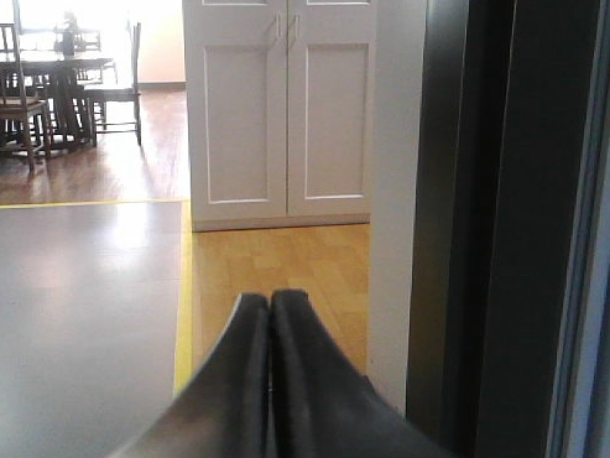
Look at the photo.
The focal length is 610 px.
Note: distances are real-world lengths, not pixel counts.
Give me the direct distance from the point at 136,419 to the point at 382,272.
0.72 m
Give me the direct distance from the point at 334,253 to the point at 149,342.
0.81 m
Give me the direct distance from the point at 323,384 to the point at 6,338.
2.04 m
How much greater is the camera distance to the point at 382,272 than to the point at 323,384?
1.39 m
At what distance from the camera does the point at 136,419 appear?
1.55 m
